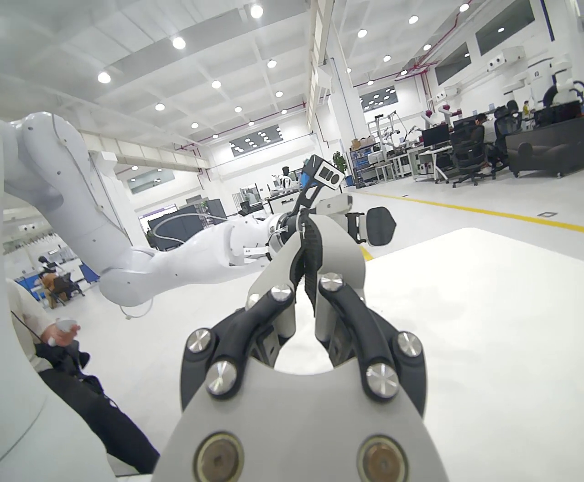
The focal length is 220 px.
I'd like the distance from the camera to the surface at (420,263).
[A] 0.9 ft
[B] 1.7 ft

B

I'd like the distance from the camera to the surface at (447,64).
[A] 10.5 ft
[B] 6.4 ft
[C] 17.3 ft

C

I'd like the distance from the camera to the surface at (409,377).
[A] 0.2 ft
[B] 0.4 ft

A

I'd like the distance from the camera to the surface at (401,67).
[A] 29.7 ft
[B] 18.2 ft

B

